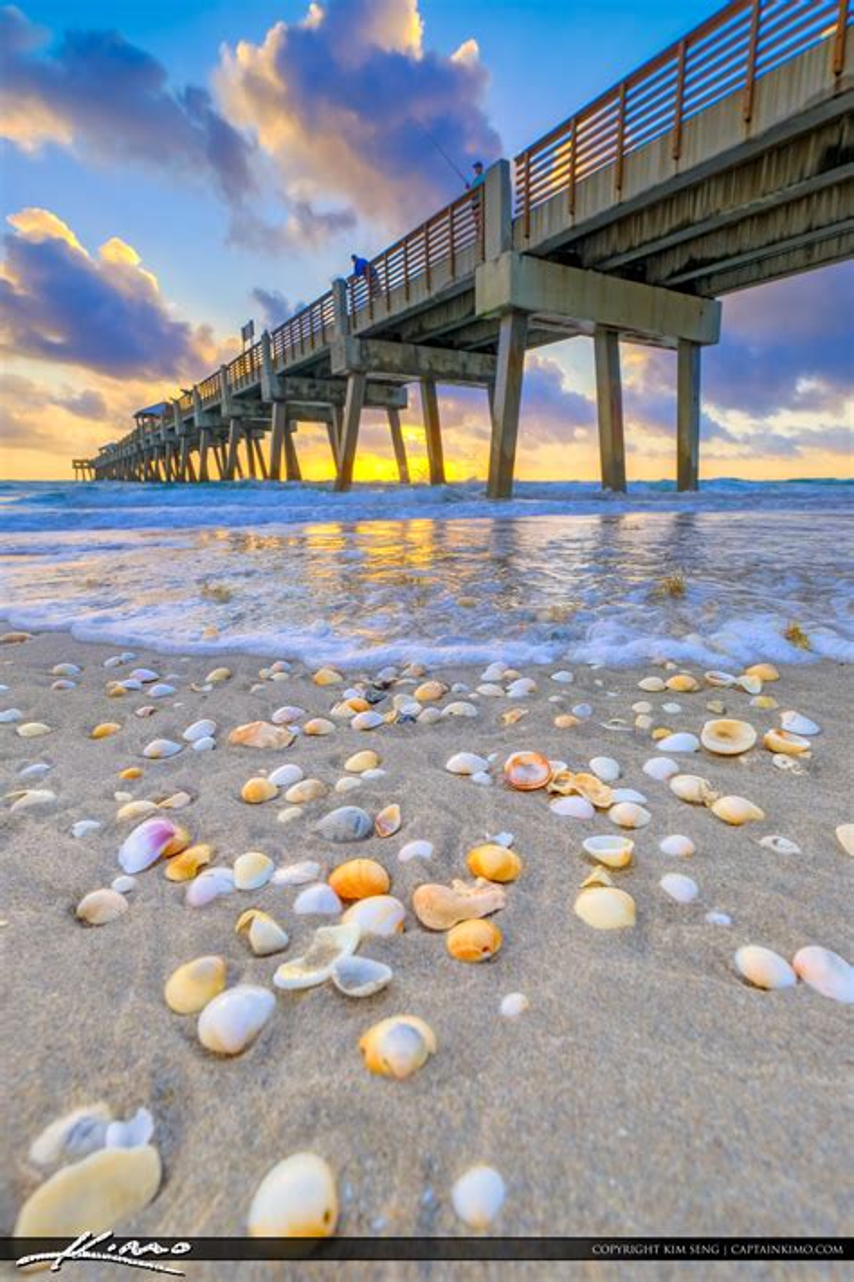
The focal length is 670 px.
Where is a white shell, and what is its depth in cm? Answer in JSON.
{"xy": [296, 1199], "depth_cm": 24.7}
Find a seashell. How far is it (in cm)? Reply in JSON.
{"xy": [92, 1194], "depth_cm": 25.2}
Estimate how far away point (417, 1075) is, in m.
0.293
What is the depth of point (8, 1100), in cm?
28.7
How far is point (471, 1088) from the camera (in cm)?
28.8
